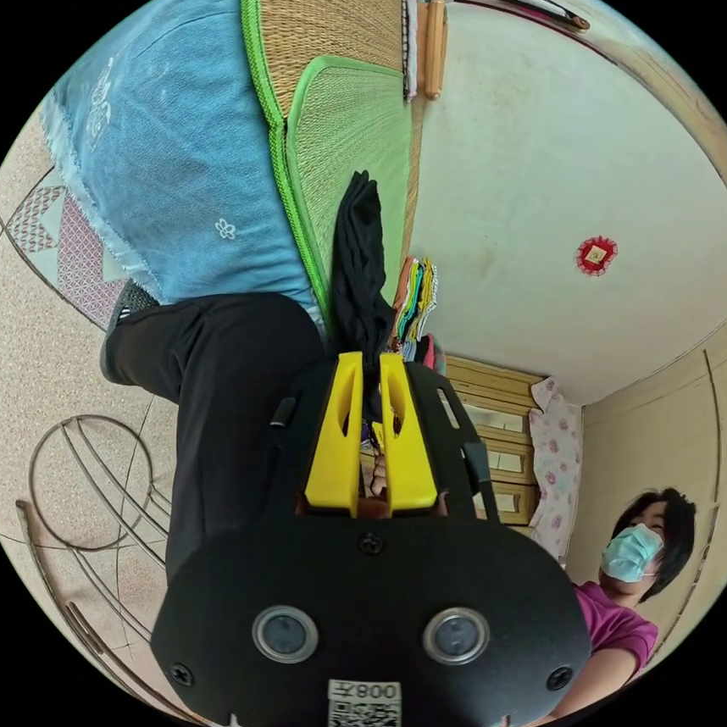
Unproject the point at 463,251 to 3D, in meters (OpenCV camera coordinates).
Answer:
(0.629, -0.715, 1.341)

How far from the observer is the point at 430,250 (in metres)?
1.425

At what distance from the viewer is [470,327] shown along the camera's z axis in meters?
2.010

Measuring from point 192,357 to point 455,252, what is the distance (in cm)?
155.5

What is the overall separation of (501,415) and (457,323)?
1.083 meters

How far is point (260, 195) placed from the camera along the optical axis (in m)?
0.165

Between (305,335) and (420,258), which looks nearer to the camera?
(305,335)

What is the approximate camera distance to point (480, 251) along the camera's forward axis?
1298 millimetres

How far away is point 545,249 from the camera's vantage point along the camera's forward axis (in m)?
1.089

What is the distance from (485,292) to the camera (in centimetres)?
158.8

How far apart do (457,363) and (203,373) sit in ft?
8.215

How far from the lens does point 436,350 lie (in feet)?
6.458

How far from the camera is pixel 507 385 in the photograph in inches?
89.28

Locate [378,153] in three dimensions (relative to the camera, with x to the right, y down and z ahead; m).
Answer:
(0.027, -0.442, 0.388)

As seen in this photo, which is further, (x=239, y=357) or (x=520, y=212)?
(x=520, y=212)

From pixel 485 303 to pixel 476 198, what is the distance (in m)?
0.873

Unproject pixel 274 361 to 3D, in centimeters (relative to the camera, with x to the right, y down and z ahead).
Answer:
(-8.7, -0.2, 22.2)

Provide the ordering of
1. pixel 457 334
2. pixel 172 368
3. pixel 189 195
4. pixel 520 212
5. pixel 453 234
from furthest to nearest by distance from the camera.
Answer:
pixel 457 334 > pixel 453 234 > pixel 520 212 > pixel 172 368 > pixel 189 195

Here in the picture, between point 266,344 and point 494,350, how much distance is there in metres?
2.423

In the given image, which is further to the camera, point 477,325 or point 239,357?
point 477,325

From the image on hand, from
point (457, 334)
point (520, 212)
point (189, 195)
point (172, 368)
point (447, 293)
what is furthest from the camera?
point (457, 334)

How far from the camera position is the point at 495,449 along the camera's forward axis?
2051 millimetres

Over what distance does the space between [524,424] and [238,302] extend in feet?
8.849
